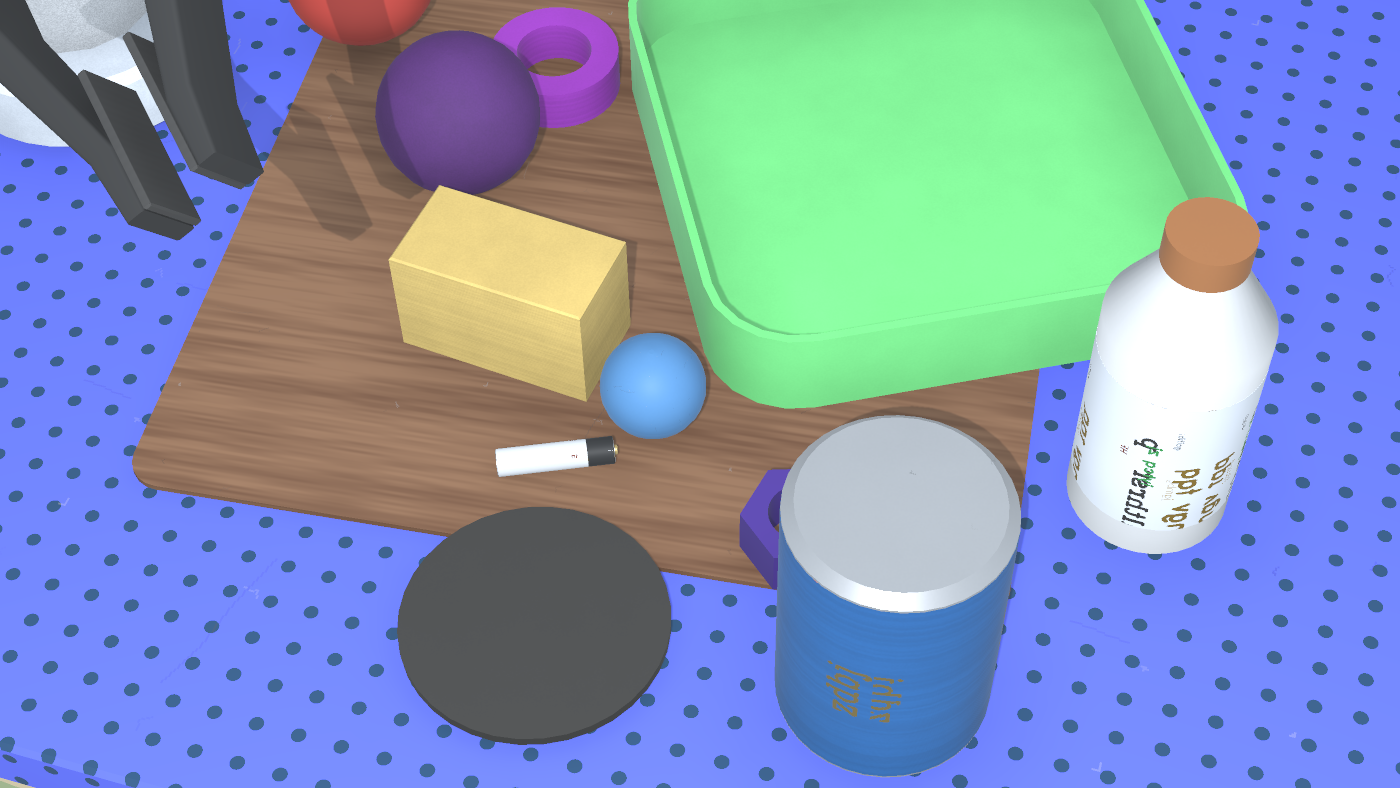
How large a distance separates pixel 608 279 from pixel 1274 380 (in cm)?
26.0

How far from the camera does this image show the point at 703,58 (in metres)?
0.94

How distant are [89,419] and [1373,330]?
0.50 metres

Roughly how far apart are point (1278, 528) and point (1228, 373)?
107 millimetres

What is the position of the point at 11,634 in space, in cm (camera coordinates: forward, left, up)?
(76.6, 24.5, -8.6)

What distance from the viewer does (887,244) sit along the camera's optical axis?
870mm

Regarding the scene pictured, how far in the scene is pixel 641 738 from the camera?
2.417ft

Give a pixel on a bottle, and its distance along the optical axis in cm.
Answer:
(1173, 383), 70.7 cm

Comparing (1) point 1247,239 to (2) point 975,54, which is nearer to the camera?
(1) point 1247,239

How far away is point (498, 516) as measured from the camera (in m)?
0.79

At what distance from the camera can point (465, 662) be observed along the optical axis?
29.48 inches

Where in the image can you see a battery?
(555, 456)

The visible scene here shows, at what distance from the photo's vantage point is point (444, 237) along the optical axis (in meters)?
0.81

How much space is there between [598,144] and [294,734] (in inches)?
11.71

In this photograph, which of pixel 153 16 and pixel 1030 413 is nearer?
pixel 153 16

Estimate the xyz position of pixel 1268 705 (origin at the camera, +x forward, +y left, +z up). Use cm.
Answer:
(74.2, -19.6, -10.7)

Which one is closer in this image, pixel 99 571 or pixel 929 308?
pixel 99 571

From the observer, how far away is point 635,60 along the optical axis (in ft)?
2.96

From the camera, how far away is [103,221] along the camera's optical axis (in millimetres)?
890
